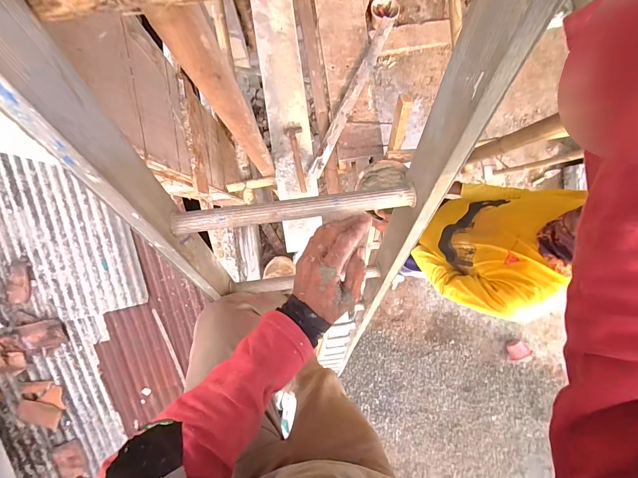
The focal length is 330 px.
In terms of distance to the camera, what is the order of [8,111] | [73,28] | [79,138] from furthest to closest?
[73,28] → [79,138] → [8,111]

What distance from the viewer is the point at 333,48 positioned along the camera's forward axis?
1.51 m

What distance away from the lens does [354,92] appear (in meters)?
1.47

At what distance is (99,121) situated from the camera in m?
0.31

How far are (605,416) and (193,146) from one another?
124.7 cm

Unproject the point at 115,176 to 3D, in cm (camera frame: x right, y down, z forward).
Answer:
(-19.9, -6.1, 32.3)

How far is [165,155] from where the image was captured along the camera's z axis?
36.76 inches

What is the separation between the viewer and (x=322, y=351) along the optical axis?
2186mm

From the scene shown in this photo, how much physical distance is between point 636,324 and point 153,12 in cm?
51.4

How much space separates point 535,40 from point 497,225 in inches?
39.66

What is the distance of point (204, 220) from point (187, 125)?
2.787 ft

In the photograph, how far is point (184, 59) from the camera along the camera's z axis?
19.36 inches

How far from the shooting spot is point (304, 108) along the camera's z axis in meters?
1.48

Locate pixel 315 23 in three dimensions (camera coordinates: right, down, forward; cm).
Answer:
(-1.6, -98.2, 149.9)

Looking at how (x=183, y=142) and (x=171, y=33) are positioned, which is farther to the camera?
(x=183, y=142)

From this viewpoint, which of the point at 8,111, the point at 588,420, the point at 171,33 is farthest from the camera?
the point at 171,33

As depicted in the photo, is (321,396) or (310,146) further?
(310,146)

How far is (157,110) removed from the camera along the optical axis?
3.068 ft

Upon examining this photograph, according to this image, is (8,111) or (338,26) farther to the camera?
(338,26)

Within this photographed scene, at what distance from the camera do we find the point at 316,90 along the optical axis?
154.2cm

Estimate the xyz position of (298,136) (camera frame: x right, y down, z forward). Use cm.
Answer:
(-9.1, -46.4, 148.6)

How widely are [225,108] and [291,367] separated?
21.59 inches

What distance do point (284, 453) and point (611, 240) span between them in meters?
0.55
